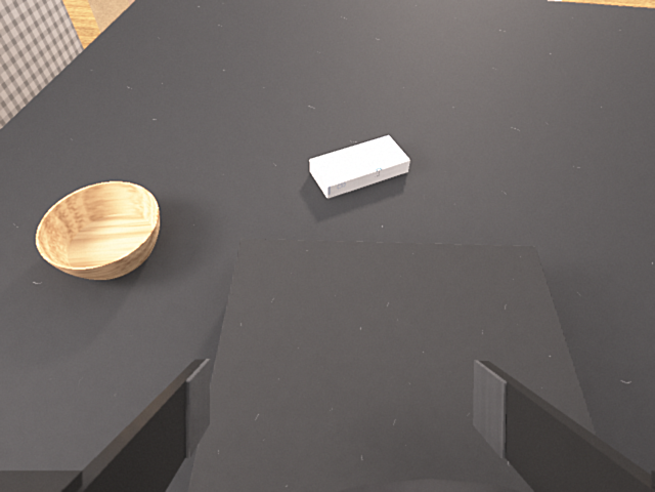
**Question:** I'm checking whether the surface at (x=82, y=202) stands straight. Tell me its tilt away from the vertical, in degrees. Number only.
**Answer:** 17

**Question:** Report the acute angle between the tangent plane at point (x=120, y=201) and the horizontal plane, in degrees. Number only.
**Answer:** 66

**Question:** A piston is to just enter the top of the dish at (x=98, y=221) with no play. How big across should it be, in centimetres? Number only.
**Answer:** 7

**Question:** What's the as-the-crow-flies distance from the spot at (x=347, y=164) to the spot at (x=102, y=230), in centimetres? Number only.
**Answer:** 17

